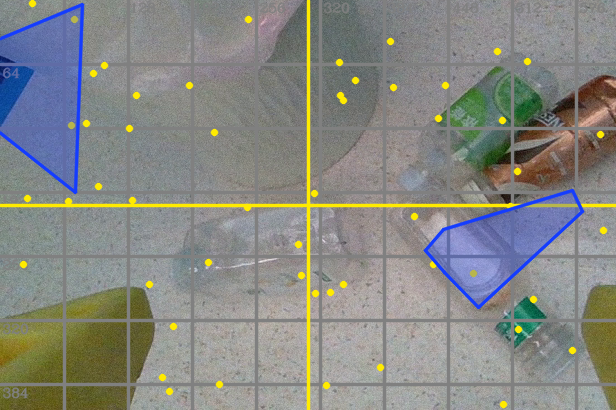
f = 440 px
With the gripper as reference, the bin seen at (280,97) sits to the left.
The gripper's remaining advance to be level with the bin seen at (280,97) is 24.6 centimeters.
